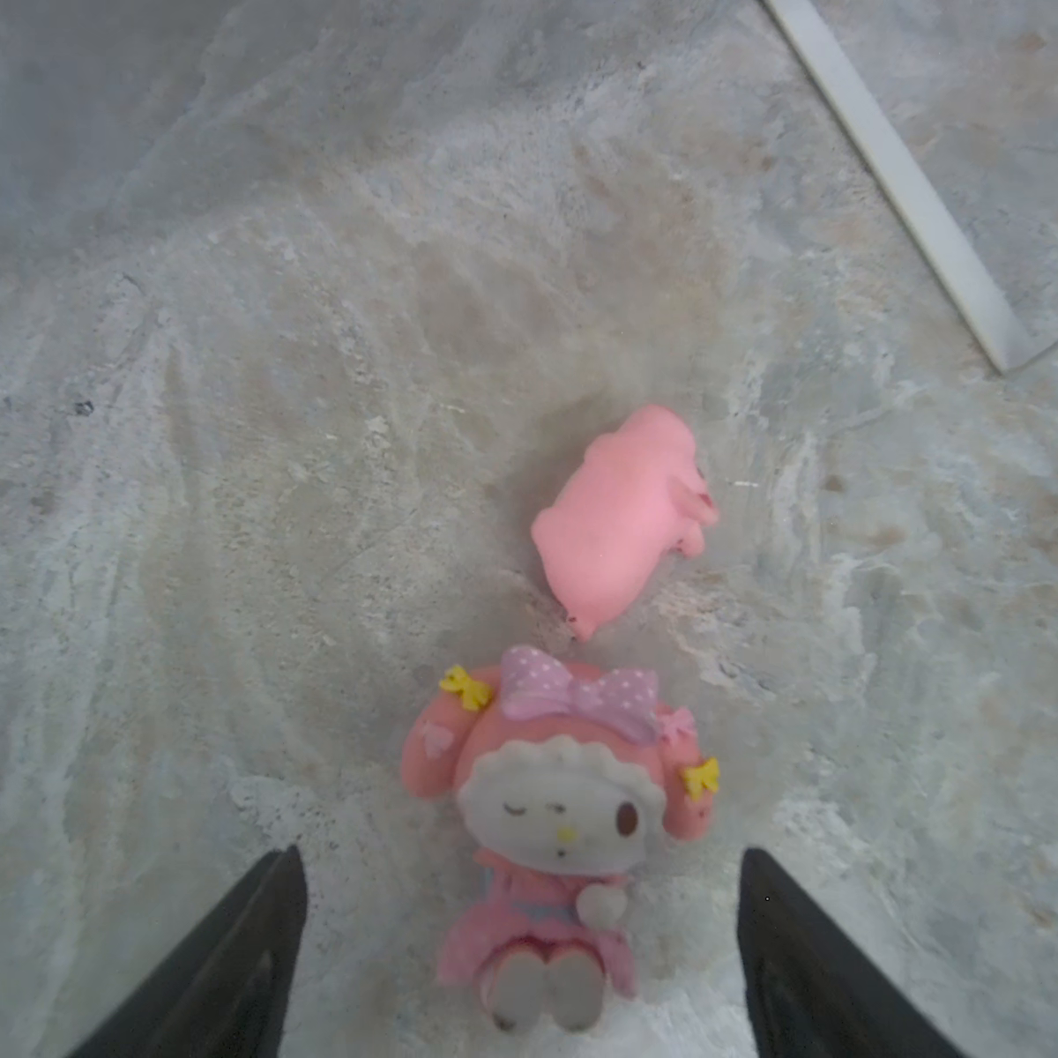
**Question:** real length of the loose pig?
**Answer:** 4 cm.

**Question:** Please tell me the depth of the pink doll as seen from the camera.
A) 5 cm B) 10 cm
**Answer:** B) 10 cm

